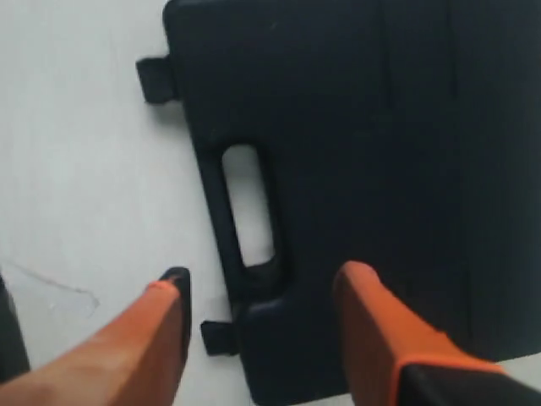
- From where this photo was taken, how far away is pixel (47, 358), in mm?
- 287 millimeters.
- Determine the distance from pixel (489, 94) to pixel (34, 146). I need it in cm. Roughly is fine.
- 27 centimeters.
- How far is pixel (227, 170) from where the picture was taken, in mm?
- 268 millimeters.
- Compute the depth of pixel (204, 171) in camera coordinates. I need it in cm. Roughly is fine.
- 24 centimeters.
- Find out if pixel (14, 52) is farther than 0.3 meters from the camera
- Nope.
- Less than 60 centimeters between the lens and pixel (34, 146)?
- Yep.
